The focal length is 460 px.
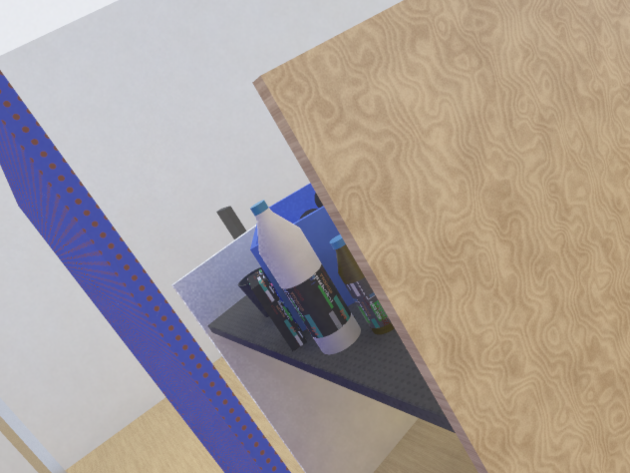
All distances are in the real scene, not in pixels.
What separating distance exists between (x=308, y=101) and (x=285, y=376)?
1.28 meters

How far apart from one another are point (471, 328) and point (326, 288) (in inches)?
12.97

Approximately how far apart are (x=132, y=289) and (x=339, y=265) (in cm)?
47.9

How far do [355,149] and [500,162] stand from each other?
232 millimetres

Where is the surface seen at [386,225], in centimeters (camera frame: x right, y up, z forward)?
(7.7, 1.2, 49.9)

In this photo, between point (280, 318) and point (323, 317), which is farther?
point (280, 318)

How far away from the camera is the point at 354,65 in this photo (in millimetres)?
487

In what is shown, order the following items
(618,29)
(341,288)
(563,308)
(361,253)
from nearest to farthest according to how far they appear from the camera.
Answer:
(361,253), (563,308), (618,29), (341,288)

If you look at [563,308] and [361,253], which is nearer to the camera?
[361,253]

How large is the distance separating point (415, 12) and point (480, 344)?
0.40 meters

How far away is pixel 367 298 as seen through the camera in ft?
2.67

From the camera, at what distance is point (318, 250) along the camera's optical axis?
981mm

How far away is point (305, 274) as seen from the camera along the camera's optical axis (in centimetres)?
82.0

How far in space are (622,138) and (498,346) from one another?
44.5cm

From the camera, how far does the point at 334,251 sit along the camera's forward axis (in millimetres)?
984

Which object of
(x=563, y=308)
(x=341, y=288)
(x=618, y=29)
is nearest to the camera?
(x=563, y=308)

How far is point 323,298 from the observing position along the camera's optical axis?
836 mm

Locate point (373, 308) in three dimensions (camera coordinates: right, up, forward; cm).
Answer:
(10.4, -12.8, 81.8)

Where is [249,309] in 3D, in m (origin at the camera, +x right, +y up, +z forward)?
(-0.190, -0.214, 1.344)

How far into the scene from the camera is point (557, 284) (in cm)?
65.1

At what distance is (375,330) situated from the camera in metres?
0.84

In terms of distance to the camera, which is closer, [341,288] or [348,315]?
[348,315]

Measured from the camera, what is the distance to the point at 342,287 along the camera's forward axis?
1.01 m
